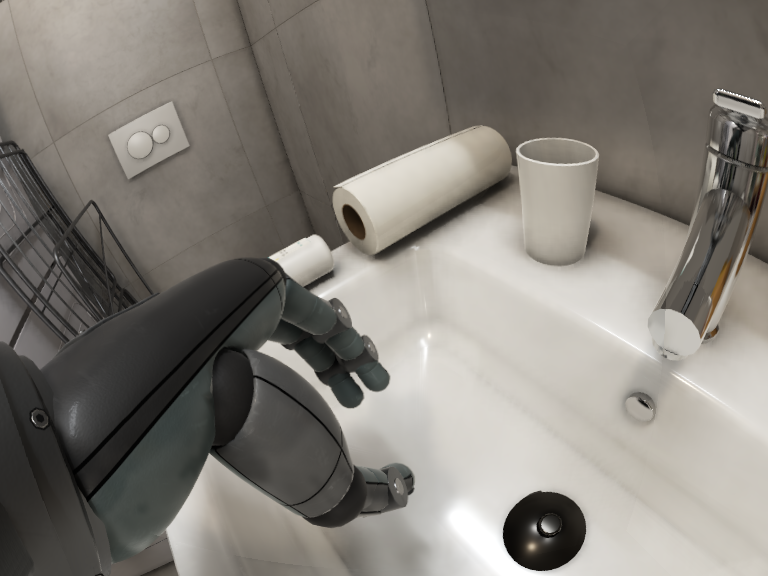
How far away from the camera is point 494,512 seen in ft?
0.72

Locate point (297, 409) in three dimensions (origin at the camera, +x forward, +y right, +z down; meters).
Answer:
(0.087, -0.022, 0.031)

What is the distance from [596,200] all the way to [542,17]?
213mm

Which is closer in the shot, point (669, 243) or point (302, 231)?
point (669, 243)

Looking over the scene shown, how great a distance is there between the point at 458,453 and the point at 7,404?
0.29 meters

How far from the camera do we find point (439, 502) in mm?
237

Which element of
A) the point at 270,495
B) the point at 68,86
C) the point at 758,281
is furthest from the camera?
the point at 68,86

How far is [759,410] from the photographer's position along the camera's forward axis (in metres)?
0.12

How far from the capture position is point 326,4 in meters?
0.56

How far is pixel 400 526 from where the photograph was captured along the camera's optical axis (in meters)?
0.23

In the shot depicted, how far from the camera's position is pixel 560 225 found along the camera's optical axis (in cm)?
24.8

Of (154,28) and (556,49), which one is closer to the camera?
(556,49)

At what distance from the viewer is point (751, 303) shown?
18.1 cm

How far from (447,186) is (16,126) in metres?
1.36

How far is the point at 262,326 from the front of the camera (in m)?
0.11

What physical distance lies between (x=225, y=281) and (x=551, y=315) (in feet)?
0.74

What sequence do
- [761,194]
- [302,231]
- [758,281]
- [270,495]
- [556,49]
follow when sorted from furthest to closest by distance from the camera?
[302,231]
[556,49]
[758,281]
[761,194]
[270,495]

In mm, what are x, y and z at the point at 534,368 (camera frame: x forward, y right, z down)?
(276, 125, 67)

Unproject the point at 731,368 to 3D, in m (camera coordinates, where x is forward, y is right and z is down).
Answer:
(0.154, 0.230, 0.053)

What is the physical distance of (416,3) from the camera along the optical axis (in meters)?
0.41

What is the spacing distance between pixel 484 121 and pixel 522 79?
3.81 inches

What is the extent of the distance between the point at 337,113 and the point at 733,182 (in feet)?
2.67

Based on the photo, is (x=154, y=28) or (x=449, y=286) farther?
(x=154, y=28)
